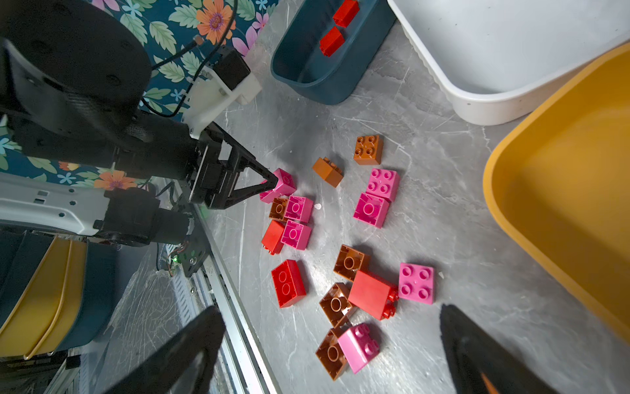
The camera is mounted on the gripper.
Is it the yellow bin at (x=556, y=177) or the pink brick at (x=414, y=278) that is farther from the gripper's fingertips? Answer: The yellow bin.
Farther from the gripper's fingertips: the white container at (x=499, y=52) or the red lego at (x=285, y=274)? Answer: The white container.
